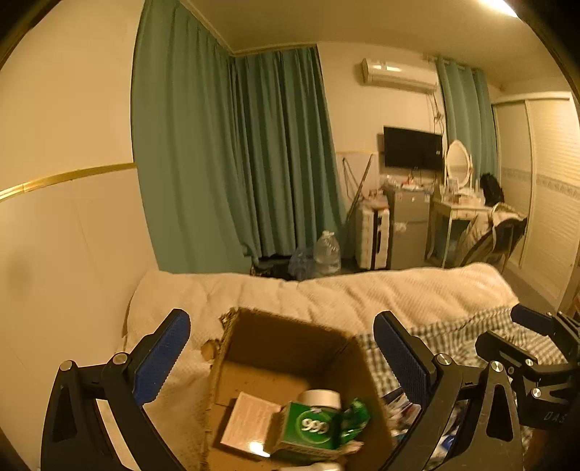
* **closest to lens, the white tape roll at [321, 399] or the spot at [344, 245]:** white tape roll at [321, 399]
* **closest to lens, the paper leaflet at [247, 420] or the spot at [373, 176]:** paper leaflet at [247, 420]
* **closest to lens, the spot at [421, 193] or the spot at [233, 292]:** spot at [233, 292]
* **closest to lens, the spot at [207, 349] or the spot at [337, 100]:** spot at [207, 349]
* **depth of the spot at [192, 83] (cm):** 110.4
